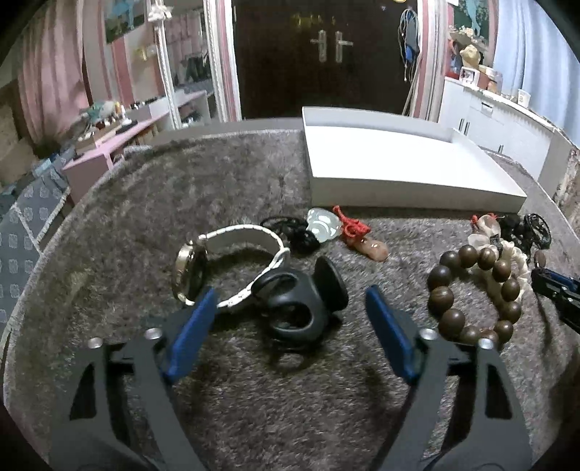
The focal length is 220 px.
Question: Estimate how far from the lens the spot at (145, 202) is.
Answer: 22.5 cm

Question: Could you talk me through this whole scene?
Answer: A dark gripper reaches over a mottled grey tabletop toward a shiny black object, with a curved white band, a loop of brown beads and other small items scattered around it. A white tray sits at the back of the table. Behind it are a dark double door, pink and white striped trim, curtains and a white cabinet.

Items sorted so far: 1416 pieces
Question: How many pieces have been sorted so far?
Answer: So far, 1416 pieces have been sorted.

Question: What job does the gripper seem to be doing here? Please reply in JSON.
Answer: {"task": "apparently picking up small accessories from a table, perhaps to put them in the white tray"}

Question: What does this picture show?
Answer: It shows a gripper with blue-padded fingers over a grey table scattered with small accessories, with an empty white tray behind them.

